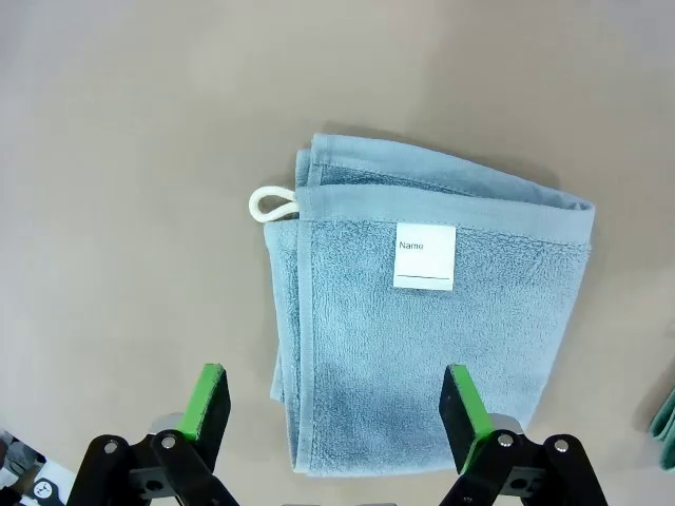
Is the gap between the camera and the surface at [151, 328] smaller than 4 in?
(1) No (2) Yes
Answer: 1
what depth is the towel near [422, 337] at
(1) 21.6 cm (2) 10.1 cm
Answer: 1
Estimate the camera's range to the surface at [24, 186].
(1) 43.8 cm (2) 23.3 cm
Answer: 2
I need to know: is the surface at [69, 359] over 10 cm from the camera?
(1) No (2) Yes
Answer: 2
